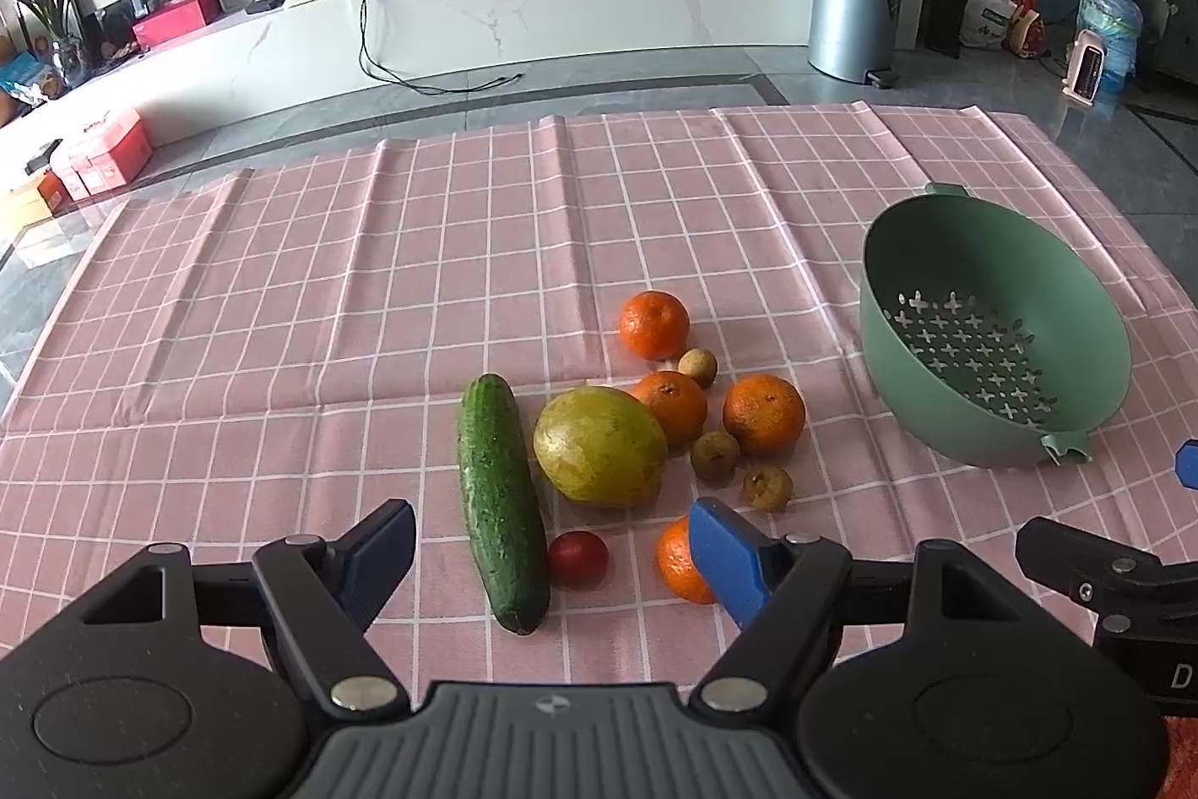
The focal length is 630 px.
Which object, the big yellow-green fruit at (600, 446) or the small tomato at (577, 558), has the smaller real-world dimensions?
the small tomato
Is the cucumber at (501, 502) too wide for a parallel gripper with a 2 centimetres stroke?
yes
